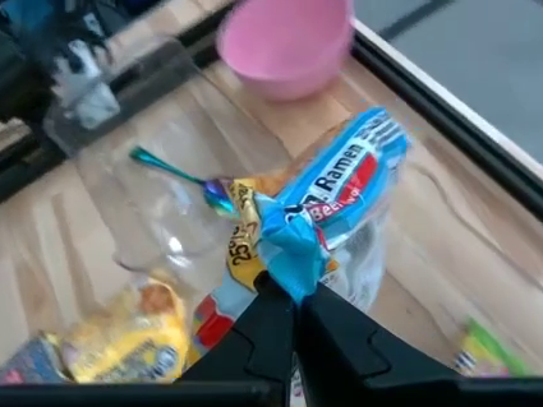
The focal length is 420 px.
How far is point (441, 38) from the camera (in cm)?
157.8
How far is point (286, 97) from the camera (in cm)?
46.9
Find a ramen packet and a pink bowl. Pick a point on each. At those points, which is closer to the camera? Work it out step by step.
Ramen packet: pixel (309, 208), depth ≈ 11.2 cm
Pink bowl: pixel (284, 37), depth ≈ 50.5 cm
Depths: 11.2 < 50.5
Answer: ramen packet
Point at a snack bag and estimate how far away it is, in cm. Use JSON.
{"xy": [125, 345], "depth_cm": 37.4}
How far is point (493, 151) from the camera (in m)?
0.387
